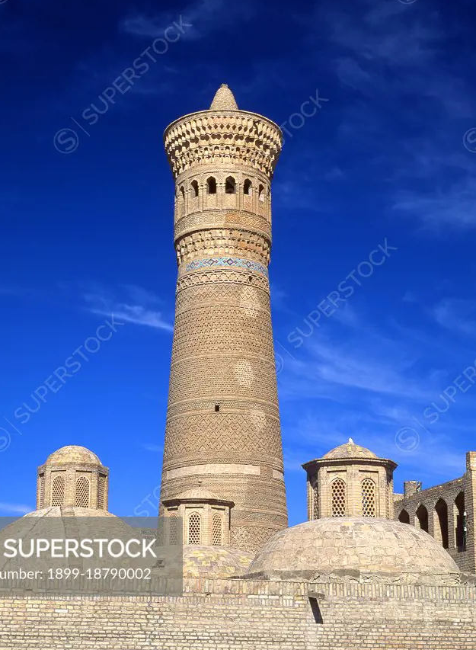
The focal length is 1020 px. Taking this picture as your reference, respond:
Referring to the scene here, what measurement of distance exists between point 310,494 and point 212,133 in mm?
11560

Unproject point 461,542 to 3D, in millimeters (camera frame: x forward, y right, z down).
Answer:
(26196, 5662, 5507)

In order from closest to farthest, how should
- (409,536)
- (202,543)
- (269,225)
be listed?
(409,536)
(202,543)
(269,225)

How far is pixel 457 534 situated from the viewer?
2624cm

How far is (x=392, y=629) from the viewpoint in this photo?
18.0 meters

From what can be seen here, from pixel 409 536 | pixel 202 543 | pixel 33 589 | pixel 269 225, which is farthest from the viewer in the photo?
pixel 269 225

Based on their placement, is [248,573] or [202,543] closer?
[248,573]

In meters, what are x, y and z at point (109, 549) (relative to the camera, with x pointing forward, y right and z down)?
(20.59, -2.58, 4.49)

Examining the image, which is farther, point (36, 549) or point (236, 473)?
point (236, 473)

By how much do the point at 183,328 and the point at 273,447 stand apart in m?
4.54

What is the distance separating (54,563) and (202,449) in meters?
11.6

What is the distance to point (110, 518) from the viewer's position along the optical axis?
98.2 ft

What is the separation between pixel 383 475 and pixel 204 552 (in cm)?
570

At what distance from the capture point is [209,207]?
104 ft

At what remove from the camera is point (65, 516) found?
30137 millimetres

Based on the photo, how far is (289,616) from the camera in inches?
690

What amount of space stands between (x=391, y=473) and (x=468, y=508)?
3.69 metres

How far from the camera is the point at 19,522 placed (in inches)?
1151

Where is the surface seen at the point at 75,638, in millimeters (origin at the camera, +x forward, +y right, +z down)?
(16504, -2617, 5036)

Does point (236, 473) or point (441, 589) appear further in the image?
point (236, 473)

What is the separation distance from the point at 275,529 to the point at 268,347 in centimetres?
556

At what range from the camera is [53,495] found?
3467 centimetres

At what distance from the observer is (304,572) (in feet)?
63.7
